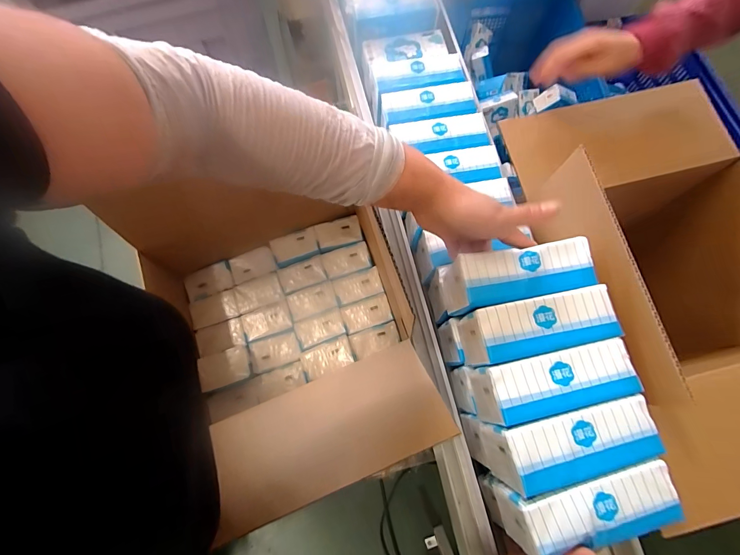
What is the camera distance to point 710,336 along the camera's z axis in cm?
63.3

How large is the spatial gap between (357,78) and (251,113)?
40.2 centimetres

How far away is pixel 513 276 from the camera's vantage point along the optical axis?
369 mm

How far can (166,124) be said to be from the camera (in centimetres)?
23.6

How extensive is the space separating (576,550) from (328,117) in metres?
0.423

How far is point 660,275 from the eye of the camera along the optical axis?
2.281 ft

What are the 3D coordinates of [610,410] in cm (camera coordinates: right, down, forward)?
(22.4, 12.3, 33.5)

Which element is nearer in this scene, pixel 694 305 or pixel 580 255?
pixel 580 255

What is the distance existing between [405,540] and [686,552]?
41.00 inches

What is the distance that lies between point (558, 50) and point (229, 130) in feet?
1.607

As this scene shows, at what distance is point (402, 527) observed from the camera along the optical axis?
1.187 metres

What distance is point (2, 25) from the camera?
0.167 meters

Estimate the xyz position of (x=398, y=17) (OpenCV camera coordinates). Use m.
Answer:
(0.047, -0.424, 0.585)

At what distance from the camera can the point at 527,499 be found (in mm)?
320

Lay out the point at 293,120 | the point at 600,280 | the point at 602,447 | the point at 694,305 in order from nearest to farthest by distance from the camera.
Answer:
1. the point at 293,120
2. the point at 602,447
3. the point at 600,280
4. the point at 694,305

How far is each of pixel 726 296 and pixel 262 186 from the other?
0.778 m

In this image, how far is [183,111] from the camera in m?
0.244

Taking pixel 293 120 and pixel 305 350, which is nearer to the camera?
pixel 293 120

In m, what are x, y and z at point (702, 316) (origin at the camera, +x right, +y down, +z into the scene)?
(0.597, 0.071, 0.645)

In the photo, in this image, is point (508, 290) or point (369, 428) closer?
point (508, 290)

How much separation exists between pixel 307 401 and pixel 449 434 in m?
0.181

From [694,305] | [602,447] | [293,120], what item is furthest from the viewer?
[694,305]

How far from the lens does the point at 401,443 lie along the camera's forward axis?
1.243ft
